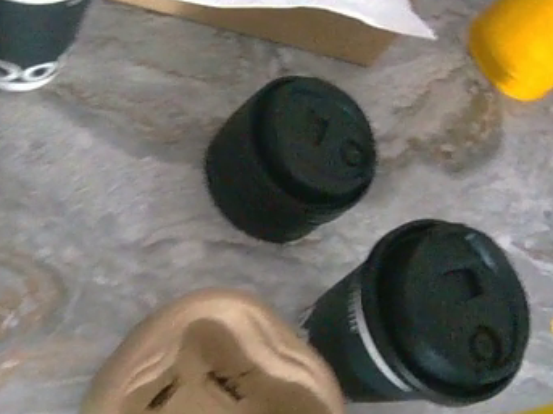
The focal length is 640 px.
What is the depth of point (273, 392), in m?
0.313
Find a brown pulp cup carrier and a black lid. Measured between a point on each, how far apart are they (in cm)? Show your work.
Brown pulp cup carrier: pixel (216, 409), depth ≈ 31.8 cm
Black lid: pixel (450, 316), depth ≈ 27.9 cm
Offset across the image ≈ 11.6 cm
Depth offset = 31.8 − 27.9 = 3.9 cm
Distance = √(offset across the image² + depth offset²) = √(11.6² + 3.9²) = 12.2 cm
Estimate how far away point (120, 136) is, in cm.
39.3
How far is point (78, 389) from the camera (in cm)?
33.1
